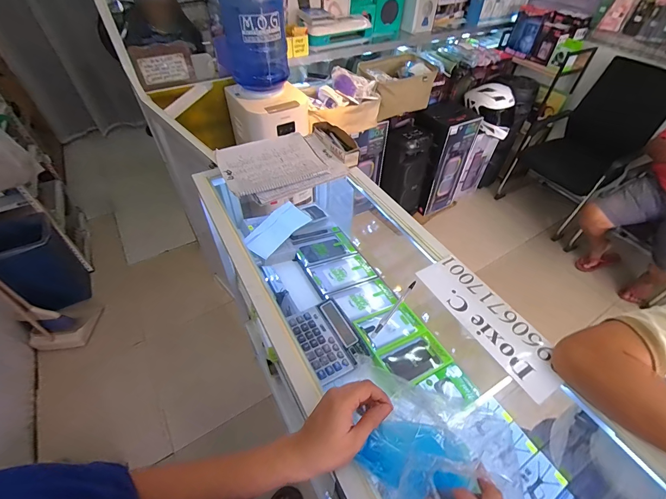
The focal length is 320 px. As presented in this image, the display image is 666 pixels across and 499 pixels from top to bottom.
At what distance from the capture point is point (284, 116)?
1441mm

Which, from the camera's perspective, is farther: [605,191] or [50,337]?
[605,191]

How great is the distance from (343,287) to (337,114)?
1.07 metres

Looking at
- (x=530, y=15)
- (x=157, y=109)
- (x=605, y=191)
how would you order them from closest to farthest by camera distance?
(x=157, y=109)
(x=605, y=191)
(x=530, y=15)

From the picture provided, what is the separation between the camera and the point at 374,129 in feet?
6.17

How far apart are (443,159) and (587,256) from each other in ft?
3.62

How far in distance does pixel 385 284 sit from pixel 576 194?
2216 millimetres

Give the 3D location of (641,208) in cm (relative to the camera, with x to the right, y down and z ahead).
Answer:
(157.8, -21.1, 162.2)

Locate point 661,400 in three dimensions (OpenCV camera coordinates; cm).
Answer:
(42.1, 19.3, 40.6)

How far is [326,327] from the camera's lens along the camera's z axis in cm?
77.9

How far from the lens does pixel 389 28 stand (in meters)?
2.05

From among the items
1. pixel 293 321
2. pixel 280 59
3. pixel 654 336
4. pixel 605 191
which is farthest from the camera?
pixel 605 191

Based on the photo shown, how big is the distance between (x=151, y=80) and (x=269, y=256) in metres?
1.11

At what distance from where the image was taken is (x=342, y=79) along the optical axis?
5.454 feet

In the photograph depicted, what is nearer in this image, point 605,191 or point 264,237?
point 264,237

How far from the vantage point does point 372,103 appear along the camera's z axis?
171.2cm

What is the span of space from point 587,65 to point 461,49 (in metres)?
0.88

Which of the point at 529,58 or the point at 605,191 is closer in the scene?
the point at 605,191

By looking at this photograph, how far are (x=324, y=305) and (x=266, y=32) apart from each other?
1.15m

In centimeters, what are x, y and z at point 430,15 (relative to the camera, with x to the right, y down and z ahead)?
(61.7, -148.8, 201.2)

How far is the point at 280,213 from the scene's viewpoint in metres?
0.98

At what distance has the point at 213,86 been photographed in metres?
1.51

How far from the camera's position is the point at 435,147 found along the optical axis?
77.73 inches
